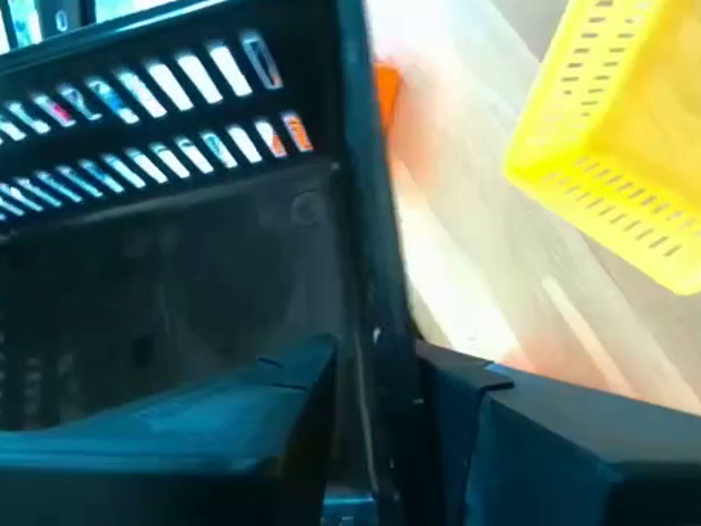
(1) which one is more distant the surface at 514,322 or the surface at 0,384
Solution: That's the surface at 514,322.
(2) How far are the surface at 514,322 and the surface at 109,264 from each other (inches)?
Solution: I get 12.4 inches.
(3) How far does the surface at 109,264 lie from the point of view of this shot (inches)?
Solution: Depth: 8.7 inches.
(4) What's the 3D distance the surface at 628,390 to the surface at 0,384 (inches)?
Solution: About 14.7 inches.
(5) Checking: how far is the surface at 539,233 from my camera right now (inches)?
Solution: Maybe 14.5 inches.
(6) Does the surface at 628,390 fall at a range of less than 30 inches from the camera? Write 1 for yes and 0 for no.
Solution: 1
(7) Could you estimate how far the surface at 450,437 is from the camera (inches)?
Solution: It's about 3.0 inches away.
